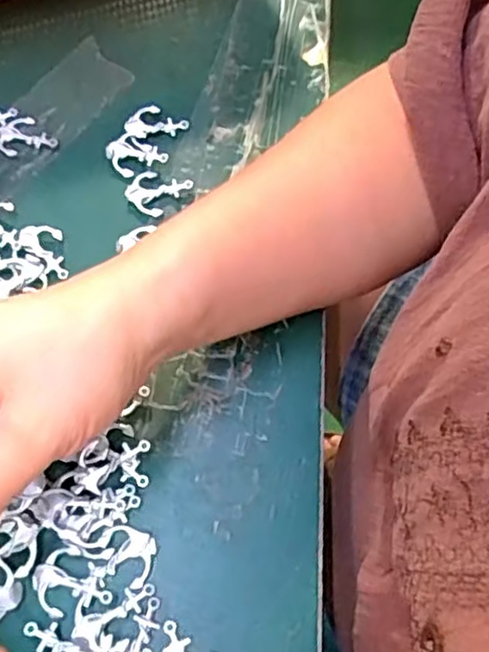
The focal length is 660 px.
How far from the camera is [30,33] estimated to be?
0.40 metres

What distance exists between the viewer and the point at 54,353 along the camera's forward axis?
8.62 inches

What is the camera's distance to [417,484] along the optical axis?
22.1cm

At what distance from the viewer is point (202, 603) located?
275mm

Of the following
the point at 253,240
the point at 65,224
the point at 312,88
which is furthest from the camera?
the point at 312,88

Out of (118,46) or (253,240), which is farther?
(118,46)

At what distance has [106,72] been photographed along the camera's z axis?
388 mm

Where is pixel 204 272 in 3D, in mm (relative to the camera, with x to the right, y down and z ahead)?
(-15, -21, 249)

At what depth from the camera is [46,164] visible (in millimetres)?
360

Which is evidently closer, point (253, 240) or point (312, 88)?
point (253, 240)

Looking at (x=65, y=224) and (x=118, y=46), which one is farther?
(x=118, y=46)

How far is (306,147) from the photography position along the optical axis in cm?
29.1

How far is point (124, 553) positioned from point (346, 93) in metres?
0.23

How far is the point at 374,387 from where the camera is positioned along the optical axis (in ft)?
0.90

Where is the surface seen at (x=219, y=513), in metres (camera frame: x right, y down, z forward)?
(-0.011, 0.081, 0.290)

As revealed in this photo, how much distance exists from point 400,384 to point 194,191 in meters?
0.17

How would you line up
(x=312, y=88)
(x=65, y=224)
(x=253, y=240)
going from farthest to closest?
(x=312, y=88)
(x=65, y=224)
(x=253, y=240)

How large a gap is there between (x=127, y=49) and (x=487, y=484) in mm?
321

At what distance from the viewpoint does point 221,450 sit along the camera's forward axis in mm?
300

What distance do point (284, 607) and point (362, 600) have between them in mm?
33

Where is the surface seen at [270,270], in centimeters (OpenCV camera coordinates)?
(1.1, -2.3, 26.9)

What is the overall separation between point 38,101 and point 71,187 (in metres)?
0.06

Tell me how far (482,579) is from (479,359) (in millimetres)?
65
